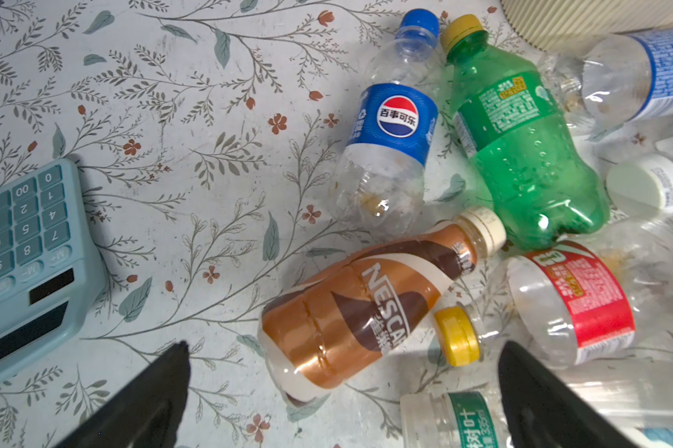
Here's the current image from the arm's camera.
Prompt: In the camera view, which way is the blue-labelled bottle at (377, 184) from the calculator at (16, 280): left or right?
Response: Right.

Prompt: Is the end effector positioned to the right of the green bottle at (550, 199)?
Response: No.

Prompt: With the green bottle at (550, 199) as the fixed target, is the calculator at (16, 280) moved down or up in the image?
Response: Up.

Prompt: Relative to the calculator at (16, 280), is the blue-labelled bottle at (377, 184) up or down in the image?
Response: Up.

